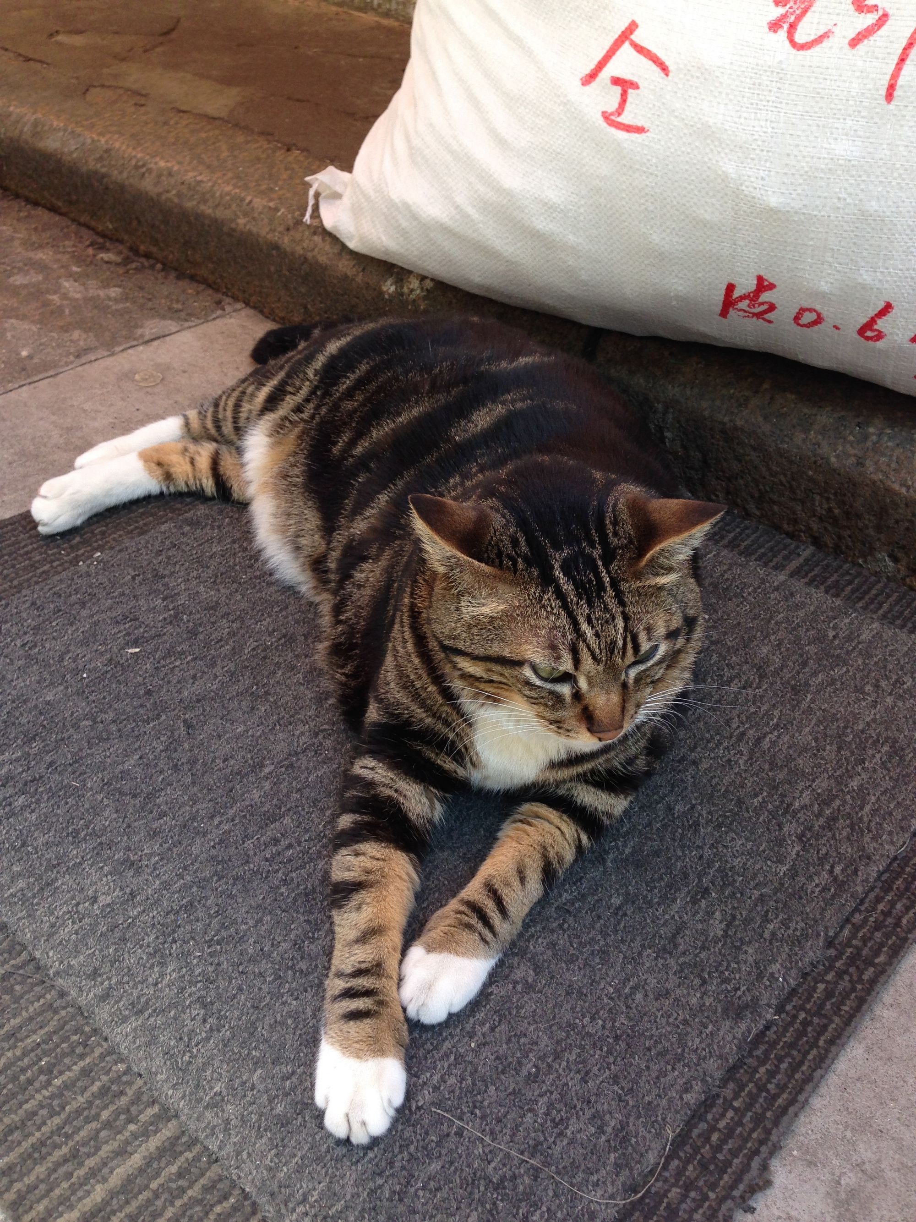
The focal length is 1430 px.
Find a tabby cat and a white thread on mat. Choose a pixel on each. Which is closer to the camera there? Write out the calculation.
Tabby cat: pixel (441, 623), depth ≈ 60.1 cm
White thread on mat: pixel (553, 1173), depth ≈ 54.3 cm
Compare the depths: 54.3 < 60.1
Answer: white thread on mat
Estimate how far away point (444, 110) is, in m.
0.782
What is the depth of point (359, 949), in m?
0.588
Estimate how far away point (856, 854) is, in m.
0.649
